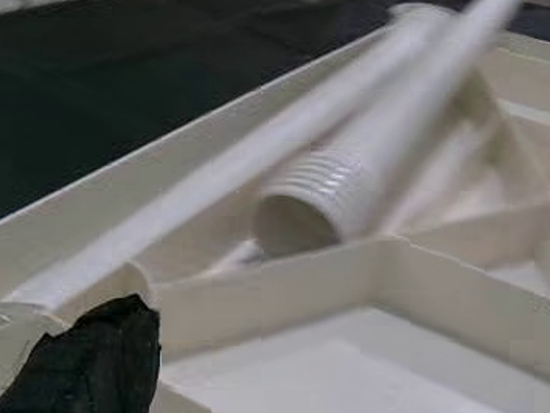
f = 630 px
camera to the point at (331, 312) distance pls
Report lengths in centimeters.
~24.5 cm.
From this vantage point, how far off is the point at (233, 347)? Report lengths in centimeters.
~22.5 cm.
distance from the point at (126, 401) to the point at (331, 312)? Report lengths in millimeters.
~164 mm.
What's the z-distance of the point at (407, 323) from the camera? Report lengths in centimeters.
~24.2 cm.
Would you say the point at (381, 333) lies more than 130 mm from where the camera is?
Yep.
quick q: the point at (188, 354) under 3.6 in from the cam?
Nope.
